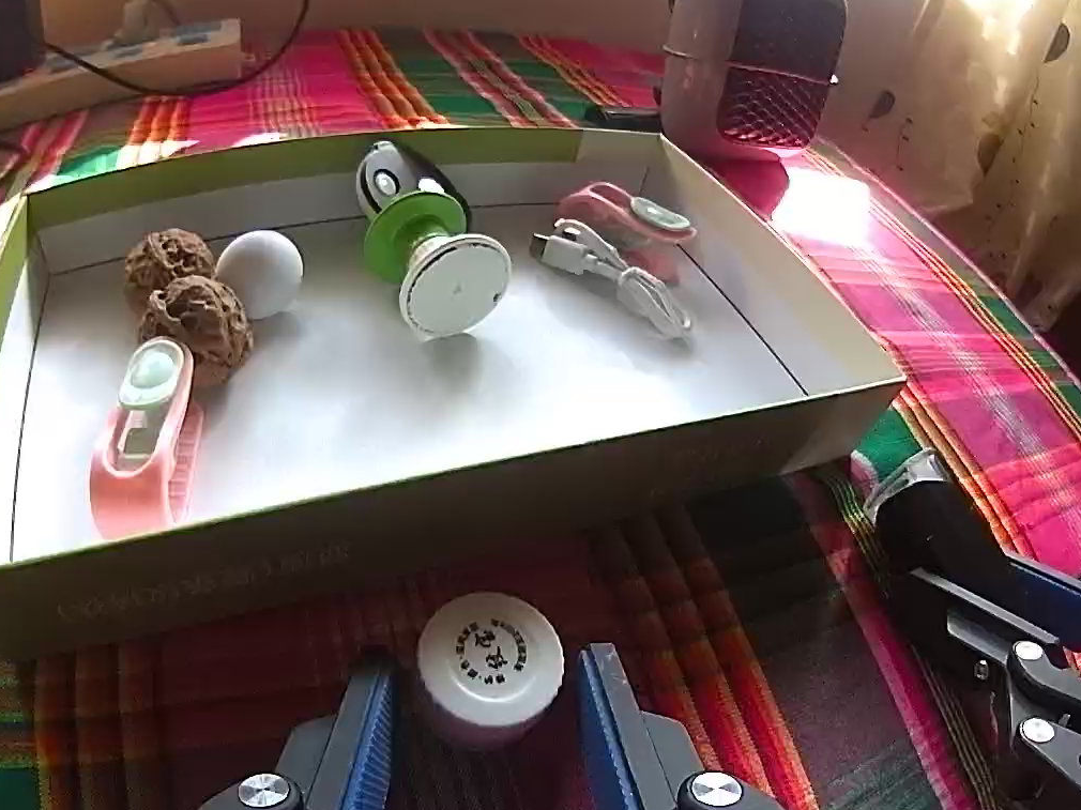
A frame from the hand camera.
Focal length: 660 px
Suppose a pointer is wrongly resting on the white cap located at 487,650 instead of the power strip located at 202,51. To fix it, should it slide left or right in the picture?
left
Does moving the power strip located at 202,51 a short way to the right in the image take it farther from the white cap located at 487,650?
no
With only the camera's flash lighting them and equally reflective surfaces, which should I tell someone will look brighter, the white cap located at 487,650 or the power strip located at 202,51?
the white cap
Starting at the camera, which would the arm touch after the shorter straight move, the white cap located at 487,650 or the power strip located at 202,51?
the white cap
